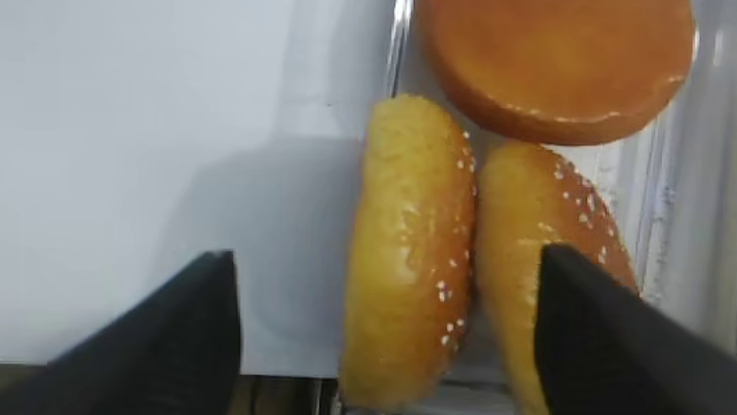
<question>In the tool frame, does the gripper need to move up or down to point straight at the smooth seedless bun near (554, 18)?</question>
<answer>up</answer>
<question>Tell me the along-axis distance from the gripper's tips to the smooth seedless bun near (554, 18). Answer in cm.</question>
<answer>roughly 12.1 centimetres</answer>
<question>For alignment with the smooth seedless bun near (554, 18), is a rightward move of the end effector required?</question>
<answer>yes</answer>
